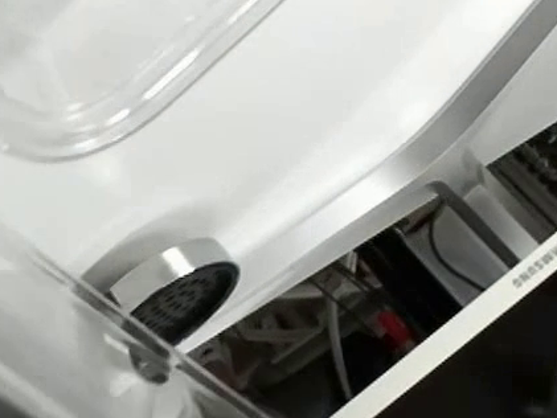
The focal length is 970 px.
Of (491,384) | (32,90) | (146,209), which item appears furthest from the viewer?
(491,384)

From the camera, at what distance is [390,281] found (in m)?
2.121

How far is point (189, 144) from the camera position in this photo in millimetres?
446

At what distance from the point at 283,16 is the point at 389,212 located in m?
0.324

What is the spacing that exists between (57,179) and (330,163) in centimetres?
23.4

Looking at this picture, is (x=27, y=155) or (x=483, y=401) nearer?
(x=27, y=155)

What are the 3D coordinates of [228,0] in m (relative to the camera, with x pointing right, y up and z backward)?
(-0.020, 0.079, -0.376)

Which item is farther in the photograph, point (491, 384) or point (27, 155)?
point (491, 384)

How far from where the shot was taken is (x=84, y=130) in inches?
14.77

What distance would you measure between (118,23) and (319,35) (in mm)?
136

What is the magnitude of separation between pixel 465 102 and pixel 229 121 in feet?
0.750

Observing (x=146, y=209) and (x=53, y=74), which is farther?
(x=146, y=209)

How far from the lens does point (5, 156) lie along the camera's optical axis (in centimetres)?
35.1

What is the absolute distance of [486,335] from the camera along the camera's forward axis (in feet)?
2.004

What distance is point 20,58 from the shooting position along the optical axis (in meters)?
0.314

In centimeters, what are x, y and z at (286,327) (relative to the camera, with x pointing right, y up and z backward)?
(1.5, -28.8, -237.3)

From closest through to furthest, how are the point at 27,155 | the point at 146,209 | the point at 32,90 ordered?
the point at 32,90 < the point at 27,155 < the point at 146,209

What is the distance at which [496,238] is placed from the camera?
689mm

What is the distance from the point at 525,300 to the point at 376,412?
0.112 m

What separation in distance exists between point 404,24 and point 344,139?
0.295 ft

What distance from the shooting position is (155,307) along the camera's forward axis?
1.583 feet

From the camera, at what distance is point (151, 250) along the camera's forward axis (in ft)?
1.681

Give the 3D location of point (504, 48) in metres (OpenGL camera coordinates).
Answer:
(0.131, 0.095, -0.615)
